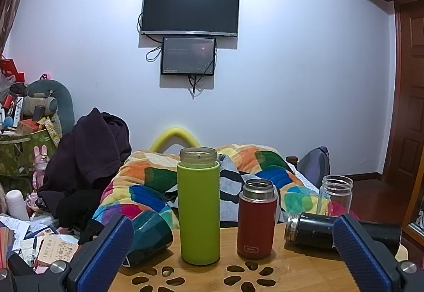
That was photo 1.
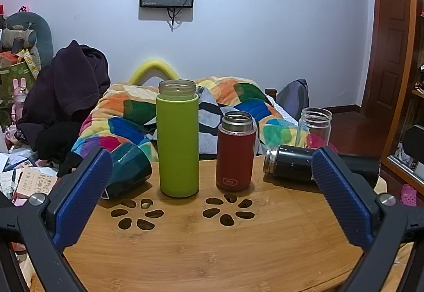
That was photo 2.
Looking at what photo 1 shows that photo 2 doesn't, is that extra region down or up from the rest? Up
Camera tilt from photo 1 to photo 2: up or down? Down
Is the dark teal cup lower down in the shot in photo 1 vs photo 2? Yes
